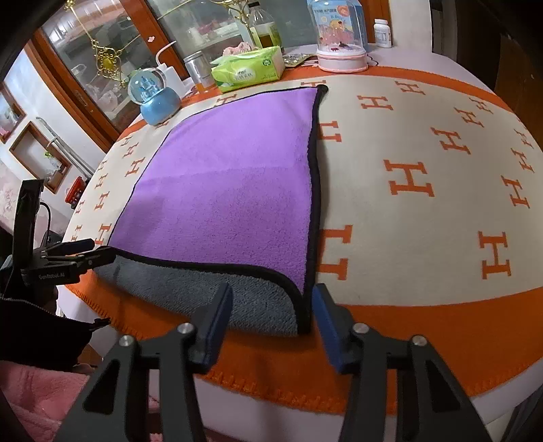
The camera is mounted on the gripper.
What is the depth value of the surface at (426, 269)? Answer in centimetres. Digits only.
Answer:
12.5
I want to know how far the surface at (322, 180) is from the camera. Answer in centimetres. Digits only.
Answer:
18.7
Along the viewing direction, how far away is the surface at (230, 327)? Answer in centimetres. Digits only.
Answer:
13.9
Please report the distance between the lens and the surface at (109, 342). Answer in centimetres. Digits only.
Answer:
16.9
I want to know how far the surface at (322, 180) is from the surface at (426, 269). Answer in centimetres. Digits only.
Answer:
12.1
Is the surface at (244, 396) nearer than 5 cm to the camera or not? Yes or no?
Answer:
no
